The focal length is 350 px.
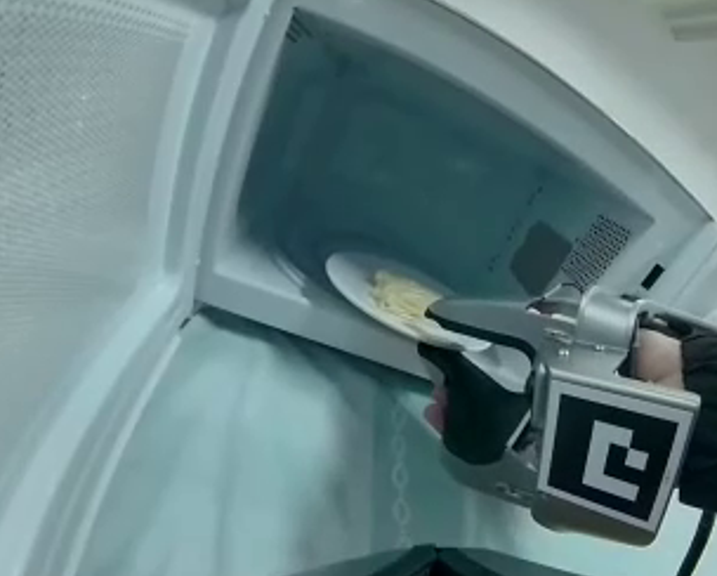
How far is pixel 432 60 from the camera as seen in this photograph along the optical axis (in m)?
0.195

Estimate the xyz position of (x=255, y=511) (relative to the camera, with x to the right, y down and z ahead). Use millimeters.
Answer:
(-58, 111, 162)

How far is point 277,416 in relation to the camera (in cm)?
22.2

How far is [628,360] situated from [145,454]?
0.809ft

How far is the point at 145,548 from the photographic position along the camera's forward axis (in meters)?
0.128

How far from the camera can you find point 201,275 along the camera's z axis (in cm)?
25.6

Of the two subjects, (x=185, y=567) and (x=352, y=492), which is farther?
(x=352, y=492)

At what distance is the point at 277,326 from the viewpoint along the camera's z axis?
0.902 ft

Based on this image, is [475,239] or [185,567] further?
[475,239]

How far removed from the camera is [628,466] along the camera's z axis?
0.296 feet

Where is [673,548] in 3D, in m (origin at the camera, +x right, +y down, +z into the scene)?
(0.315, 0.254, 0.206)

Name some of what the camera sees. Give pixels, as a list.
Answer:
- plate (352, 275)

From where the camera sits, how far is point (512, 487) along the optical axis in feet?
0.453

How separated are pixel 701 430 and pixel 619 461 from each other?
5.5cm

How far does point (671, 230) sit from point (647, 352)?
14.9 centimetres

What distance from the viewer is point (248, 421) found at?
211mm

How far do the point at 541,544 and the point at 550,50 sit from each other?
13.822 ft

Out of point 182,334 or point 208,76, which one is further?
point 182,334
